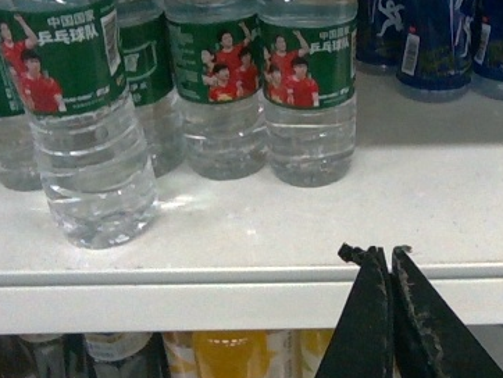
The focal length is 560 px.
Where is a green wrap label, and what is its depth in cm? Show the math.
Pixel: (309, 61)
Edges: (265, 65), (354, 64)
Apparent size = √((354 - 265)² + (65 - 64)²) = 89 px
Physical size ≈ 5.5 cm
Depth = focal length · physical size / apparent size = 560 · 5.5 / 89 = 34.6 cm
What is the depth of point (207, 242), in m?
0.34
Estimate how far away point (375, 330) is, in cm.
7.6
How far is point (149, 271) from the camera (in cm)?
31.6
